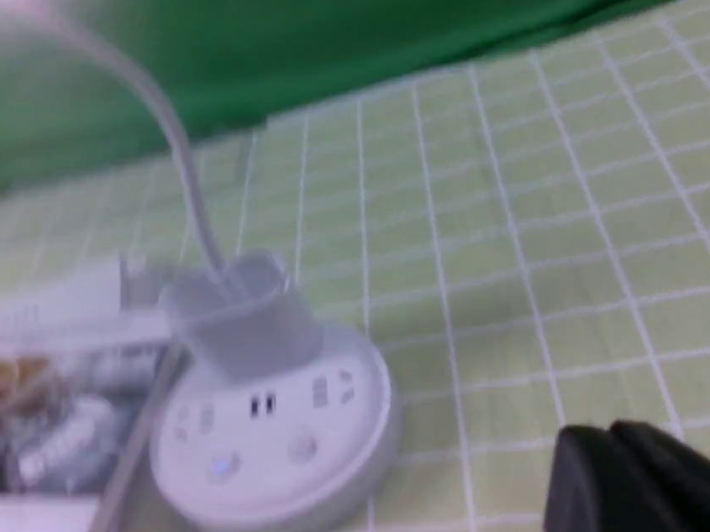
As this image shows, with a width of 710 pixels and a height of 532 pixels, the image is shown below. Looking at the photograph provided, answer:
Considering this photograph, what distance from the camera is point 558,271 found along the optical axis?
442mm

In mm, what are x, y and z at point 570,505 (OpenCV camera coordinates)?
(26, 29, 92)

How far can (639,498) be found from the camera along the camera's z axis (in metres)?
0.089

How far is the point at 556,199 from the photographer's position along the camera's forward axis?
1.592ft

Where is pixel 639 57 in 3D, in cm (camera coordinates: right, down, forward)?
(20.6, -15.1, 56.6)

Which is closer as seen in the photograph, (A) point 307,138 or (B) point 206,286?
(B) point 206,286

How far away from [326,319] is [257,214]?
0.140 meters

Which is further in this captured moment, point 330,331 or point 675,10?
point 675,10

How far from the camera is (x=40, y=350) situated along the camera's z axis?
473 mm

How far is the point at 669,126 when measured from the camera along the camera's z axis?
1.645 ft

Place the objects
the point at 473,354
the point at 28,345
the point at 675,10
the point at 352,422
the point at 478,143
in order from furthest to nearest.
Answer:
the point at 675,10 → the point at 478,143 → the point at 28,345 → the point at 473,354 → the point at 352,422

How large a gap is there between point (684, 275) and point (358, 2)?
1.136 feet

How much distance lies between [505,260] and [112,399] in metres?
0.241

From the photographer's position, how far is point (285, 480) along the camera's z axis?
356mm

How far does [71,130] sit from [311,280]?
12.57 inches

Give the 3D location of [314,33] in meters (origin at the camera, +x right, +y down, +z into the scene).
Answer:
(-0.034, -0.193, 0.637)

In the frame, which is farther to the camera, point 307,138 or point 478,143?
point 307,138

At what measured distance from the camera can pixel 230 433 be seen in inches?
15.15

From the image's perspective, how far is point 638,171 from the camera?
1.575 feet

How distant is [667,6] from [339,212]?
0.303 m

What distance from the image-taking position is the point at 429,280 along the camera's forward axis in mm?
468

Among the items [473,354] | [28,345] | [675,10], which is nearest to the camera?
[473,354]

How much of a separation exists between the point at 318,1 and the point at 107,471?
1.336ft
